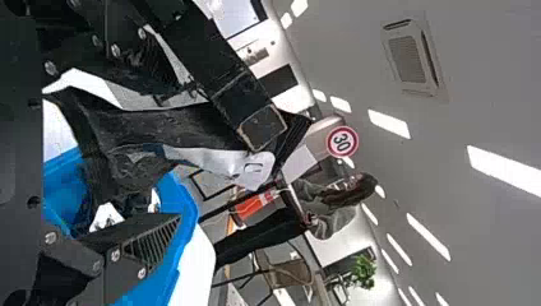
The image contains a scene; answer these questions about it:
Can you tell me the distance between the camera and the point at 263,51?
6.99m

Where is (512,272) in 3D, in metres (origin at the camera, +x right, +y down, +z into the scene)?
(2.778, 1.408, 3.213)

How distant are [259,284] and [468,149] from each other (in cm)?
283.4

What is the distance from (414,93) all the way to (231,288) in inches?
117.34

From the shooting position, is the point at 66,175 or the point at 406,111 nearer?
the point at 66,175

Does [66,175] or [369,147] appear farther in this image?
[369,147]

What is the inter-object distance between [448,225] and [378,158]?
1.73m

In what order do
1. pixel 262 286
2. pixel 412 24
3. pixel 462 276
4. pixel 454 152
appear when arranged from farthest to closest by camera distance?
pixel 462 276 → pixel 262 286 → pixel 454 152 → pixel 412 24

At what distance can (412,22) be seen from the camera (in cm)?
278.0

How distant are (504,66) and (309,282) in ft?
7.69

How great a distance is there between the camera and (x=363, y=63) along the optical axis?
164.14 inches

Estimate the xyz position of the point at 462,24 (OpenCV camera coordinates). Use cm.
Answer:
(154.3, -104.4, 225.0)

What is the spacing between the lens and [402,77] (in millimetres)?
3361

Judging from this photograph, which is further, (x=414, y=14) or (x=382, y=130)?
(x=382, y=130)

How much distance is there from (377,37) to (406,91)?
30.56 inches

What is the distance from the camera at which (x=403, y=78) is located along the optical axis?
3352 millimetres

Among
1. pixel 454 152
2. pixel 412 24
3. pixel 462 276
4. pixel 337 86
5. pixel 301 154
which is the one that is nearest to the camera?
pixel 301 154

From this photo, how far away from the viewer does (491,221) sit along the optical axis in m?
3.12

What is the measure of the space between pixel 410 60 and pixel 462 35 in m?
0.79

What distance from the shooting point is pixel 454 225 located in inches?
153.28

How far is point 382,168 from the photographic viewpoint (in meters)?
5.45

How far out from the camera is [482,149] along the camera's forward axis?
2.67m

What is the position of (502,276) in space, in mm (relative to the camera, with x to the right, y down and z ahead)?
(2832, 1548, 3419)
